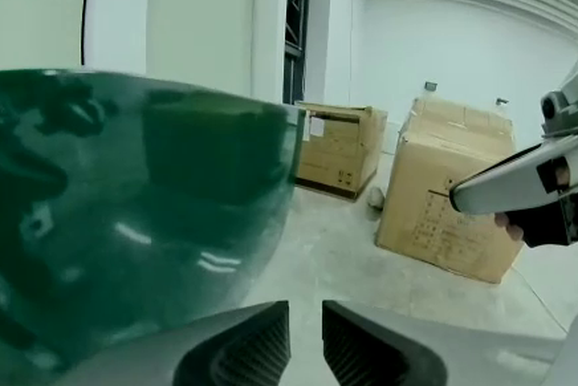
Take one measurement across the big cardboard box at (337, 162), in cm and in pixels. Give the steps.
Actual span ≈ 48.9 cm
Edge pixels: (335, 194), (342, 108)
Span in pixels = √((342 - 335)² + (194 - 108)²) = 86 px
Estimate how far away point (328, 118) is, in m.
1.014
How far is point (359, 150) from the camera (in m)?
1.009
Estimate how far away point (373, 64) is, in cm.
246.2
